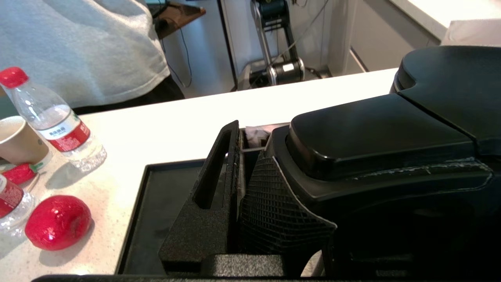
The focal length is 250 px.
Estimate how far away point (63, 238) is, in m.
0.364
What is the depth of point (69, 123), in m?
0.440
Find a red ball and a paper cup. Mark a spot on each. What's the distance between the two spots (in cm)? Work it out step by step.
Red ball: pixel (57, 222), depth ≈ 36.0 cm
Paper cup: pixel (18, 139), depth ≈ 47.7 cm
Gap in the image plane ≈ 20.4 cm
Depth gap = 47.7 - 36.0 = 11.7 cm
Straight-line distance = √(gap in the image plane² + depth gap²) = √(20.4² + 11.7²) = 23.5 cm
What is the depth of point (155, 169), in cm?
48.4
